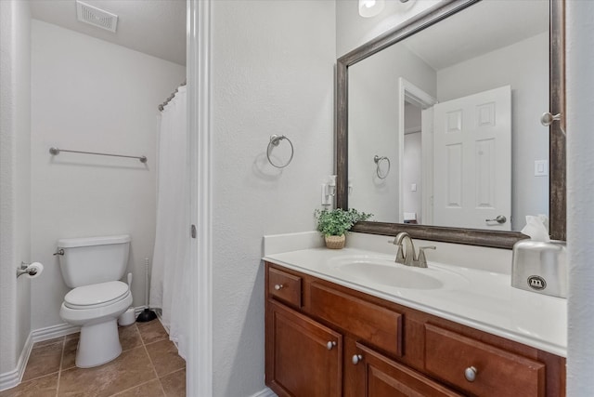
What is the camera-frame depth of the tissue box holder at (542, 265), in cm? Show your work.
Edges: (549, 240), (549, 296)
Physical span across the view ≈ 16.9 cm
Span in pixels = 296 − 240 = 56 px
Focal length ≈ 280 px
Distance = focal length × physical span / span in pixels = 280 × 16.9 / 56 = 84.5 cm
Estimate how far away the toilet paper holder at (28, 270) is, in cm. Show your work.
Edges: (16, 272), (37, 272)
Physical span across the view ≈ 11.5 cm
Span in pixels = 37 − 16 = 21 px
Distance = focal length × physical span / span in pixels = 280 × 11.5 / 21 = 153.3 cm
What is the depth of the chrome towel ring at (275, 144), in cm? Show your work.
Edges: (280, 134), (280, 169)
Physical span across the view ≈ 17.3 cm
Span in pixels = 169 − 134 = 35 px
Distance = focal length × physical span / span in pixels = 280 × 17.3 / 35 = 138.4 cm
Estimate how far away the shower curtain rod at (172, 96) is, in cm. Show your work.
Edges: (185, 81), (158, 110)
Physical span across the view ≈ 31.1 cm
Span in pixels = √((185 − 158)² + (110 − 81)²) = 40 px
Distance = focal length × physical span / span in pixels = 280 × 31.1 / 40 = 217.7 cm
